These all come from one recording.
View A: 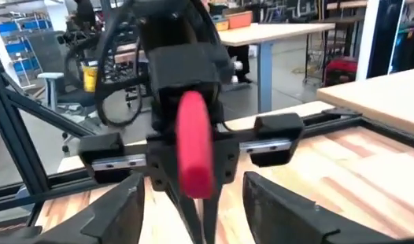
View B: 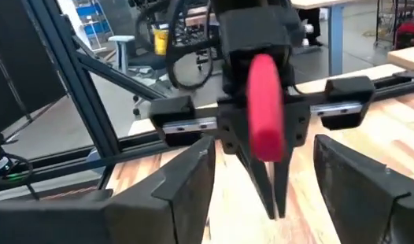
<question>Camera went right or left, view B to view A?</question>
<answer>Right.</answer>
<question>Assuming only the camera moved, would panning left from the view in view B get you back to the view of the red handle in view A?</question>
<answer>No.</answer>
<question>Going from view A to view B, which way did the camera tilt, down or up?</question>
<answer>Down.</answer>
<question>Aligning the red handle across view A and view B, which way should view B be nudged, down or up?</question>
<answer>Down.</answer>
